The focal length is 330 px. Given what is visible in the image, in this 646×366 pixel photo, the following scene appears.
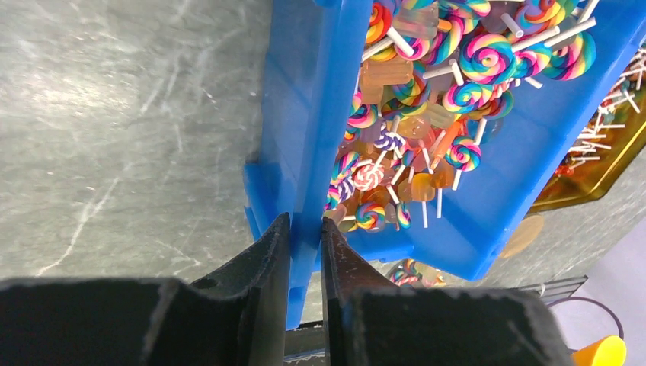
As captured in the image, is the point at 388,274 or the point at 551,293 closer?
the point at 388,274

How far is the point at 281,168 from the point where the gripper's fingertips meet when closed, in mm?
43

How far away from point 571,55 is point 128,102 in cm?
24.1

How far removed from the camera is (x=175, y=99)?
19.4 cm

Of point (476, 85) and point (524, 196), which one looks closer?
point (476, 85)

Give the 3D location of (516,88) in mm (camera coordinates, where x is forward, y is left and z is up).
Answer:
(200, -119, 59)

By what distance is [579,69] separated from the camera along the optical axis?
0.169m

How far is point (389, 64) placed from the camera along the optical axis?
0.166m

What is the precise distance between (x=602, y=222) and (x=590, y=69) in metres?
0.562

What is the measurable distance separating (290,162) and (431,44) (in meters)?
0.093

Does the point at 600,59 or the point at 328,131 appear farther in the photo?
the point at 600,59

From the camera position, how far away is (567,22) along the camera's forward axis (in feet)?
0.535

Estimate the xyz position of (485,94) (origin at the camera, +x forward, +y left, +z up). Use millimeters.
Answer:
(185, -92, 51)

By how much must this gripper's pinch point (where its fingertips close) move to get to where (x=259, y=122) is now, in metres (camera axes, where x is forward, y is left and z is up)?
(0.074, 0.037, 0.060)

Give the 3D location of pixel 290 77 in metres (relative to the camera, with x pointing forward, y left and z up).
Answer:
(0.156, 0.015, 0.051)

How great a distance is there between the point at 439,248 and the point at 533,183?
0.091 m

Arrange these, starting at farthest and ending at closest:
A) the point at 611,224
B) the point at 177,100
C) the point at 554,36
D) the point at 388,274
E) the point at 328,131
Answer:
the point at 611,224
the point at 388,274
the point at 177,100
the point at 554,36
the point at 328,131

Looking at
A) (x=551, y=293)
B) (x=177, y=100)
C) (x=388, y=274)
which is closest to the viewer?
(x=177, y=100)

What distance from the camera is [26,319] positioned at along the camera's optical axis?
32mm

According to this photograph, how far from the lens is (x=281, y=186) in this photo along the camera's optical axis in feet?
0.588

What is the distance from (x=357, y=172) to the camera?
0.223m

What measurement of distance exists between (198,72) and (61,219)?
0.134 meters

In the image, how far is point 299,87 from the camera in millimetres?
144

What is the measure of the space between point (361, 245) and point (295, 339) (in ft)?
0.741

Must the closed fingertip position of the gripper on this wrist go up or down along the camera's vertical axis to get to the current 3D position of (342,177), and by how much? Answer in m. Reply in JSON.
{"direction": "up", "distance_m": 0.023}

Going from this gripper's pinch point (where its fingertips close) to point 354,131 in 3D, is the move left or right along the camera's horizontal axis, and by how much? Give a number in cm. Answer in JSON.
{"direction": "right", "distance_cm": 2.6}

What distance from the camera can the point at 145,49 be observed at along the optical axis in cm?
17.4
